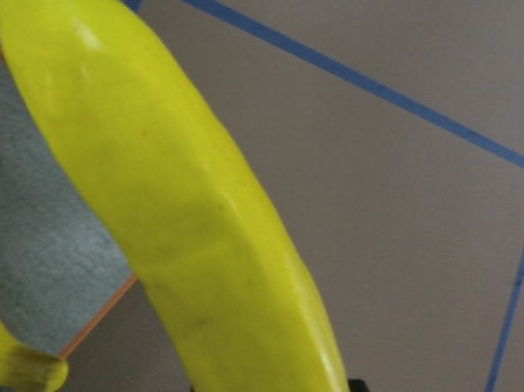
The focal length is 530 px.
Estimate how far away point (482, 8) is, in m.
0.453
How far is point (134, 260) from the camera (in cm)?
14.3
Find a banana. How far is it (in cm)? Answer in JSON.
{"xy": [136, 139], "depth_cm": 12.9}
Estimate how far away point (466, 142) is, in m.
0.450
